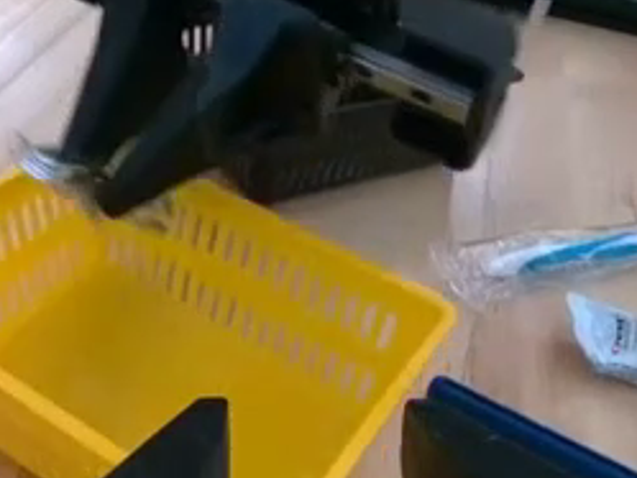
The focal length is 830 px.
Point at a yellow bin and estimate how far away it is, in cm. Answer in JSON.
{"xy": [75, 320], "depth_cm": 30.9}
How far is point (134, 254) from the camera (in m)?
0.320
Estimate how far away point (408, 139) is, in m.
0.281
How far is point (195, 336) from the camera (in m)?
0.312
